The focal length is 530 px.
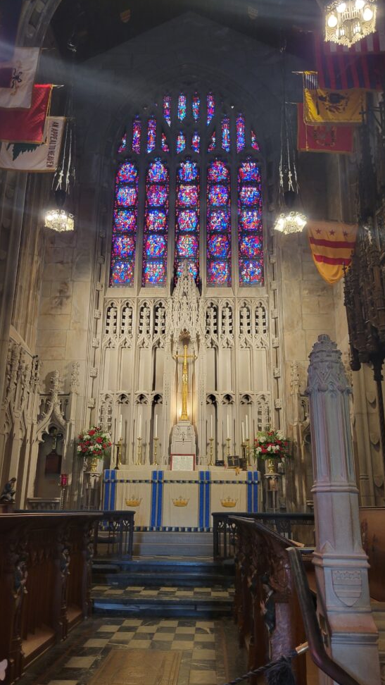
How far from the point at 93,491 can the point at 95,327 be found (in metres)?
4.23

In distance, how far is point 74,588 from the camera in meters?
5.96

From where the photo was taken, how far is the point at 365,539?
5.37 m

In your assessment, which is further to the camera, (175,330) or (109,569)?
(175,330)

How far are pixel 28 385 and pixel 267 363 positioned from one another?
5.94m

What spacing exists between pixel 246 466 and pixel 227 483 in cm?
156

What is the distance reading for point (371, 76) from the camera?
347 inches

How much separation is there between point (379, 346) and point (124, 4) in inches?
501

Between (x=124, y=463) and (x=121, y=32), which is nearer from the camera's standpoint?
(x=124, y=463)

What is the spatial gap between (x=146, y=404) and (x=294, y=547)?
35.9 feet

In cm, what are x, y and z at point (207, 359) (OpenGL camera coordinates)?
(38, -45, -1378)

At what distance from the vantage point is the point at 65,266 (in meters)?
14.3

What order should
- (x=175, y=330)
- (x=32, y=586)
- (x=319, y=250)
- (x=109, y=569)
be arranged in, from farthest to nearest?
(x=175, y=330) > (x=319, y=250) > (x=109, y=569) > (x=32, y=586)

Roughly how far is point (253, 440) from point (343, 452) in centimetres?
1013

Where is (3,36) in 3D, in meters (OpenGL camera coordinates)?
(-3.33, 5.39, -9.31)

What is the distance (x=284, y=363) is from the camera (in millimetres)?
13272

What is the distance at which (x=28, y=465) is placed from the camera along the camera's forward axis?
12271mm

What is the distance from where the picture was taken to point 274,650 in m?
2.76

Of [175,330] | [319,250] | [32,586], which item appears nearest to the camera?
[32,586]

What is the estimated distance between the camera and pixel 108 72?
15797 mm

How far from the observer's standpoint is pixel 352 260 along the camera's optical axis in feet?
26.6

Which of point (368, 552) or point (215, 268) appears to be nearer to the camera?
point (368, 552)

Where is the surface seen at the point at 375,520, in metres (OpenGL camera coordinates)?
(1.74, -1.69, -5.05)
